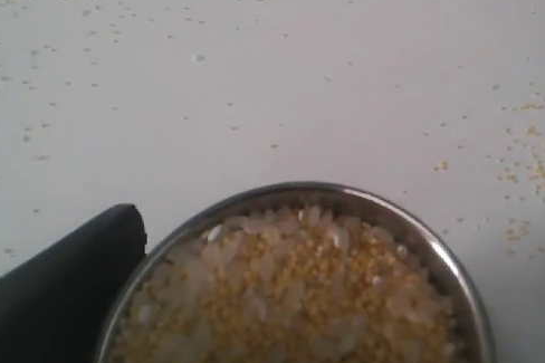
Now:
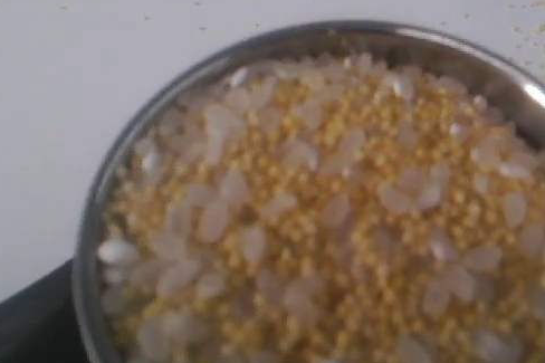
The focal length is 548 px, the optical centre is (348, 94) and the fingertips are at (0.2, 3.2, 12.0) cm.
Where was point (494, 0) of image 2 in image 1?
[488, 102]
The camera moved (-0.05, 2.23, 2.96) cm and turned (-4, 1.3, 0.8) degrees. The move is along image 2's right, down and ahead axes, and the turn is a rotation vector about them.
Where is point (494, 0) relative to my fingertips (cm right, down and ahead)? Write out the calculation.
Match in image 1: (488, 102)
Lens distortion: small
Corrected for the turn = (488, 102) rotated by (4, -1.3, -0.8) degrees = (475, 62)
Parallax in y = 62 - 0 = 62 px
Pixels from centre = 62 - 94 = -32 px
Depth = (focal length * move down - pixels from centre * move ahead) / parallax = (548 * 2.23 - (-32) * 2.96) / 62 = (1222.04 - (-94.72)) / 62 = 1316.76 / 62 = 21.2 cm
Right of the camera = (x - centre x) * depth / focal length = (494 - 348) * 21.2 / 548 = 5.6 cm
Down from the camera = (y - centre y) * depth / focal length = (0 - 94) * 21.2 / 548 = -3.6 cm
From the fingertips = (right, down, depth) - fingertips = (5.6, -3.6, 21.2) - (0.2, 3.2, 12.0) = (5.4, -6.8, 9.2) cm
Between the fingers? no
